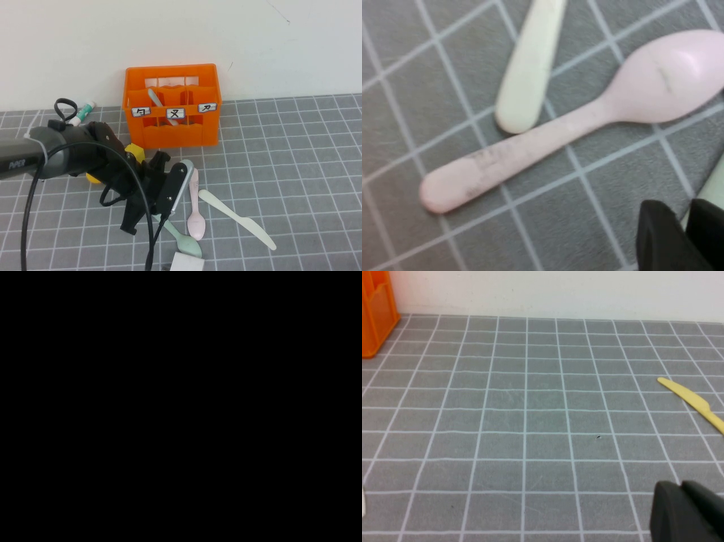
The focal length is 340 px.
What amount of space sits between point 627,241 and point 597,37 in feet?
0.313

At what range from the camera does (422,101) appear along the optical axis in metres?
0.186

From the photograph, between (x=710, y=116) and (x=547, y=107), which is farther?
(x=547, y=107)

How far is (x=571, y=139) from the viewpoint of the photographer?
158 millimetres

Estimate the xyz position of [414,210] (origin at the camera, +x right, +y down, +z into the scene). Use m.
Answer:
(-0.072, 0.041, 0.190)

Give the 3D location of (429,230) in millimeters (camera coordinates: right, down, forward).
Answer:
(-63, 51, 188)

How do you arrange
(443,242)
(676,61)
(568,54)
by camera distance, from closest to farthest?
(676,61) < (568,54) < (443,242)

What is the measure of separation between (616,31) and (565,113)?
1.71 inches

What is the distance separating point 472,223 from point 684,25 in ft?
0.457

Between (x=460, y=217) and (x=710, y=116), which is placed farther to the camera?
(x=460, y=217)

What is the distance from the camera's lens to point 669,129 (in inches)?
5.86

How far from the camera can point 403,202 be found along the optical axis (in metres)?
0.192

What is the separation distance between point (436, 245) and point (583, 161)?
0.311 ft

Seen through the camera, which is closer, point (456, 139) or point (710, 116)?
point (710, 116)

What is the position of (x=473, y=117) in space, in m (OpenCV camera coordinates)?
(-0.037, -0.010, 0.177)

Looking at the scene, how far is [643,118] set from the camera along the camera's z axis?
146 mm

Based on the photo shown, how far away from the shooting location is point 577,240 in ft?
0.537

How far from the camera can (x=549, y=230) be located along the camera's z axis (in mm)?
168

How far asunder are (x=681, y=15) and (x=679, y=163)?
0.064 metres

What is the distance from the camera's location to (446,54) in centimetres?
18.0

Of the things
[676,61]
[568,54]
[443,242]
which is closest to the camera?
[676,61]

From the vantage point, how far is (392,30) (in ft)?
0.622
